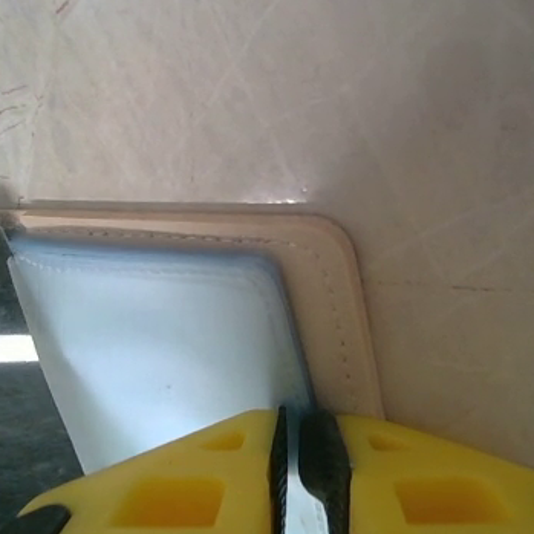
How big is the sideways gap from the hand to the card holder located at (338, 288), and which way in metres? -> 0.004 metres to the right
